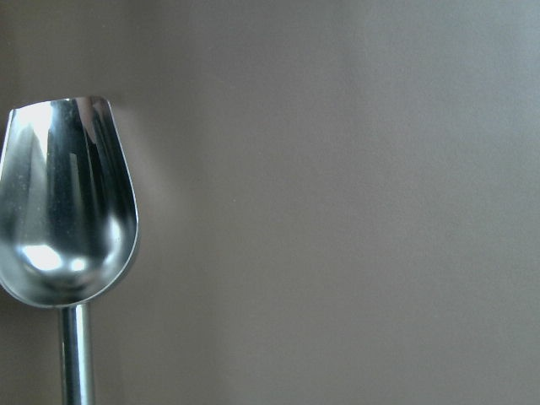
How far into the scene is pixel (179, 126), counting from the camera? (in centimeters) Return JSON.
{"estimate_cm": 28.9}

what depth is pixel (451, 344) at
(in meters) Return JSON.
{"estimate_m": 0.289}

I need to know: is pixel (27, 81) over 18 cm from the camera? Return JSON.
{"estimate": true}

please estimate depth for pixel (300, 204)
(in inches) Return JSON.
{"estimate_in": 11.4}

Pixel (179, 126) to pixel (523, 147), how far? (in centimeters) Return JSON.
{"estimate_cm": 25.5}

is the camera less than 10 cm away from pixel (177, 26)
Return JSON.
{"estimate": false}

